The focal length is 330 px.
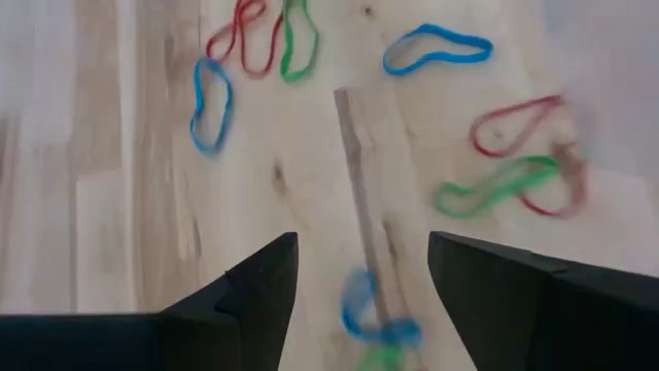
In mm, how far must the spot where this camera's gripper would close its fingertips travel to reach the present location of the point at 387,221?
119

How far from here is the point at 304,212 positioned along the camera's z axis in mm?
236

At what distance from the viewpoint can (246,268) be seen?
0.08 m

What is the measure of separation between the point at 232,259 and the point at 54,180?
0.18m

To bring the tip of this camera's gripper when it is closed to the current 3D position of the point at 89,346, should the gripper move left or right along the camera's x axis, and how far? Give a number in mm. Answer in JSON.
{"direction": "left", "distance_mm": 36}

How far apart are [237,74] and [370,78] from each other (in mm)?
106

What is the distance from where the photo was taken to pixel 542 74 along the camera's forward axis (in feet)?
0.74

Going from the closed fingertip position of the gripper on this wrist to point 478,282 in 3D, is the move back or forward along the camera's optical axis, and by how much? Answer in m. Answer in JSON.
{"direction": "back", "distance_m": 0.032}

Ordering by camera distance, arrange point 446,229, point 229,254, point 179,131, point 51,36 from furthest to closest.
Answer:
1. point 51,36
2. point 179,131
3. point 229,254
4. point 446,229

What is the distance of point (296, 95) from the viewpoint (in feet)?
0.83

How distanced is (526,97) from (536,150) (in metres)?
0.04

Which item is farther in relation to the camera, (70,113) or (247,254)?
(70,113)

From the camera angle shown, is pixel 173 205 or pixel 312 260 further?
pixel 173 205

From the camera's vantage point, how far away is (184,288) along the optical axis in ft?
0.79

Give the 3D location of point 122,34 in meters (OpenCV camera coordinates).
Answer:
(-0.185, -0.137, 0.294)

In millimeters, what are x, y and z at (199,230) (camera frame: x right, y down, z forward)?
(-97, 31, 247)

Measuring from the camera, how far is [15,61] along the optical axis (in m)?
0.31

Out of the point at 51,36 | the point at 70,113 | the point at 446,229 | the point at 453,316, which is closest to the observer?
the point at 453,316

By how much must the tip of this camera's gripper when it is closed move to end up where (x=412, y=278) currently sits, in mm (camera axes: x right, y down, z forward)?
(43, 40, 106)

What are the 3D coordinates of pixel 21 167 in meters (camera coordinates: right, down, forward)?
(-0.267, -0.018, 0.285)

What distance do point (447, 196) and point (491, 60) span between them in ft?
0.34

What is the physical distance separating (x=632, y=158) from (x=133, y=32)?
15.45 inches

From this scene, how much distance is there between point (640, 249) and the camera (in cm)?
19.7

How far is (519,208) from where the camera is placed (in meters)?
0.21

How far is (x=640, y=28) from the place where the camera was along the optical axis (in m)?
0.22

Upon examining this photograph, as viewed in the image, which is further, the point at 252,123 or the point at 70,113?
the point at 70,113

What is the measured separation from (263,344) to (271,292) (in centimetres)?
1.1
